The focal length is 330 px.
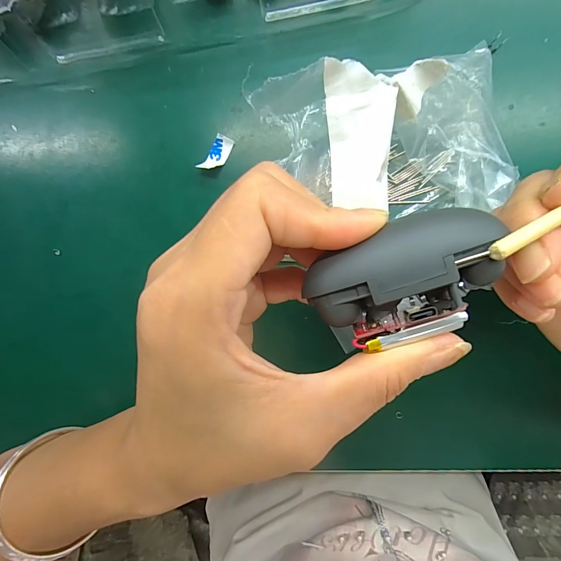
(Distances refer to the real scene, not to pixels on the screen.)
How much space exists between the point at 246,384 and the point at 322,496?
247 mm

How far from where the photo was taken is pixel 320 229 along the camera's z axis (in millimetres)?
97

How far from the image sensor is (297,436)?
0.317 ft

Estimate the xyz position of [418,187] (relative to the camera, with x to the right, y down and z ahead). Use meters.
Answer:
(0.079, -0.053, 0.189)

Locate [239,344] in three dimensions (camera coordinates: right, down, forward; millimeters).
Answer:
(-12, 19, 97)

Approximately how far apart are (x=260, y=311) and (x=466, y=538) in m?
0.314

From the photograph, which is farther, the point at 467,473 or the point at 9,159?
the point at 467,473

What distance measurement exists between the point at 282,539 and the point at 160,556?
39.4 centimetres

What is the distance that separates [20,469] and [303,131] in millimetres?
217

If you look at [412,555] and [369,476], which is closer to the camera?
[412,555]

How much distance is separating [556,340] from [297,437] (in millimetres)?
136

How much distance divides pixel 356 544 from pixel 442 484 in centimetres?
10.9

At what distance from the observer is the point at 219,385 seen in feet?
0.319

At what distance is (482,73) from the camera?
0.178m

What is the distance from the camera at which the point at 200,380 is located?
96 millimetres

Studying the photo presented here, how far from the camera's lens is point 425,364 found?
0.354ft

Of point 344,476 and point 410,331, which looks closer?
point 410,331

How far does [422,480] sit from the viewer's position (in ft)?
0.971

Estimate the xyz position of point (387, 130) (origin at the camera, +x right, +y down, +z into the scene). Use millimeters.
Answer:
(46, -64, 143)

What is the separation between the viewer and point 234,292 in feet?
0.310

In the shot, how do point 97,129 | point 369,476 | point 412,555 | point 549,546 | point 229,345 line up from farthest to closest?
point 549,546, point 369,476, point 412,555, point 97,129, point 229,345

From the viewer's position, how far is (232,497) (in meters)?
0.347

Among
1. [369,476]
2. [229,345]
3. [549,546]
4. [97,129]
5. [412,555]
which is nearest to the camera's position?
[229,345]
